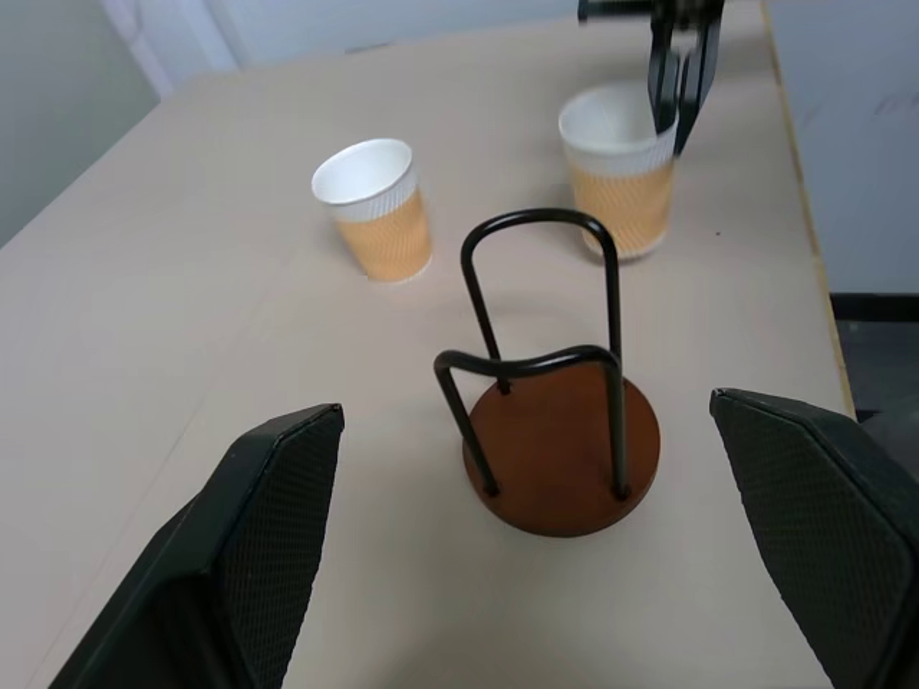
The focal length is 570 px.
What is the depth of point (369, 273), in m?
0.407
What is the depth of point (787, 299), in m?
0.322
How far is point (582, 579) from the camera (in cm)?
24.8
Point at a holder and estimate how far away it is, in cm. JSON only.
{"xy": [566, 484], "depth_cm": 26.8}
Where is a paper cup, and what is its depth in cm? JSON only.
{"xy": [365, 185], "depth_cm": 38.6}
